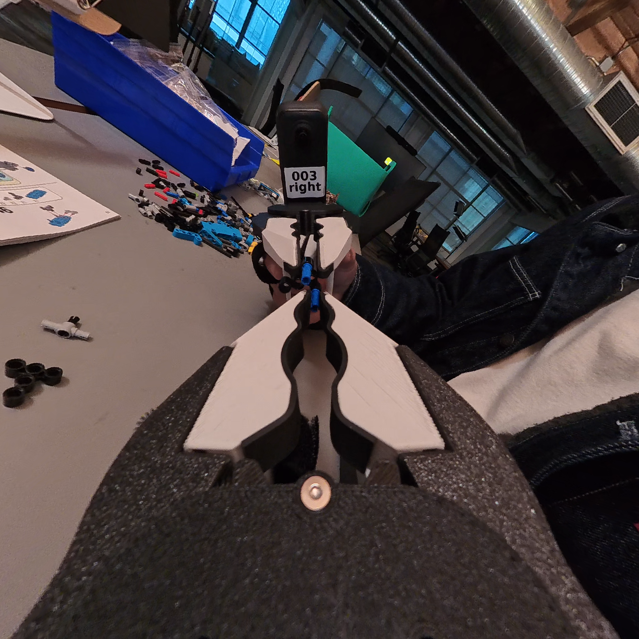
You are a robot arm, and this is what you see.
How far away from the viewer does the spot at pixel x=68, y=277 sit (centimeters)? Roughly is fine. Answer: Looks like 21cm.
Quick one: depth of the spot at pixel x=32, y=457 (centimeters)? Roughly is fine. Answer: Somewhere near 13cm.
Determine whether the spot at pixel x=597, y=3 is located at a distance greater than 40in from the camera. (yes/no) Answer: Yes.
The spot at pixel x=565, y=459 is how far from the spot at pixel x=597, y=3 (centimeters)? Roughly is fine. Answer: 439cm
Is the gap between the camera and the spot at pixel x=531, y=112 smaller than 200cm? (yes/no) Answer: No.
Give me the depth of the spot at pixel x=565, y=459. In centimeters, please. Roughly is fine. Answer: Somewhere near 18cm.
